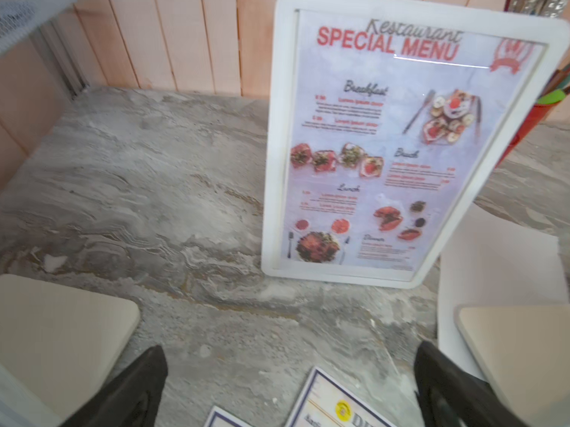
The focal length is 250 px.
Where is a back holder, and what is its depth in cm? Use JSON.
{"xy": [396, 142], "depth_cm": 17.6}
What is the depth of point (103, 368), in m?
0.20
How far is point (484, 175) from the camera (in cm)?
18.8
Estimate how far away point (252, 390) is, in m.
0.21
